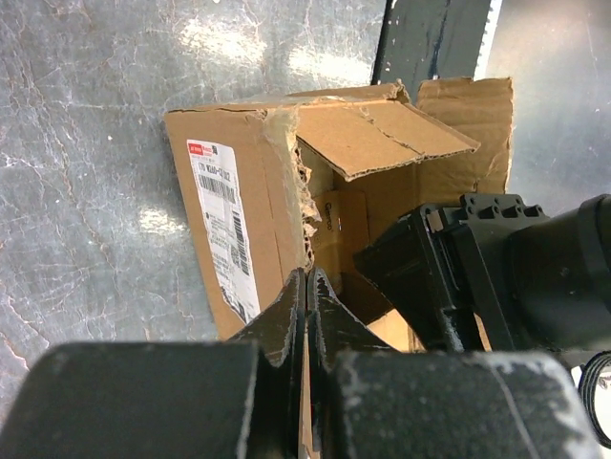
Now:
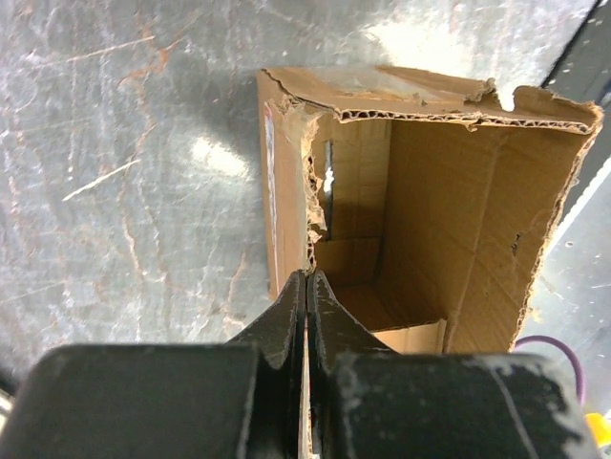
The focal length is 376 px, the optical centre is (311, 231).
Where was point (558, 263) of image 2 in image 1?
hidden
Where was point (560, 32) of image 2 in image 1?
[366, 39]
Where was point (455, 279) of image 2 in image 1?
hidden
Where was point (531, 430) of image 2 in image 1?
on the gripper
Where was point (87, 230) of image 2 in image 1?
out of view
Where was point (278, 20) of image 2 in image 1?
[92, 110]
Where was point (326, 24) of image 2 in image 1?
[140, 99]
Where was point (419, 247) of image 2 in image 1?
hidden
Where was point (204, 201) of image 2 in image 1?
[86, 295]
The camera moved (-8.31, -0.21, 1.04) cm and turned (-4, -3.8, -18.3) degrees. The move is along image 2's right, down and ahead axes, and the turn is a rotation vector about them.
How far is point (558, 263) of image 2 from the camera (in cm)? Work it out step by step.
Match in image 1: hidden, so can't triangulate
Estimated depth ≈ 43.3 cm
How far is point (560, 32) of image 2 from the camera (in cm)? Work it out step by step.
Match in image 1: (366, 39)
Lens distortion: small
Without the rotation = (366, 39) rotated by (4, 3.8, 18.3) degrees = (459, 34)
Parallax in x = 459 - 560 = -101 px
Pixels from centre = 459 - 311 = 148 px
Depth = (focal length · move right - pixels from centre · move ahead) / parallax = (376 · (-8.31) - 148 · 1.04) / (-101) = (-3124.56 - 153.92) / (-101) = -3278.48 / (-101) = 32.5 cm
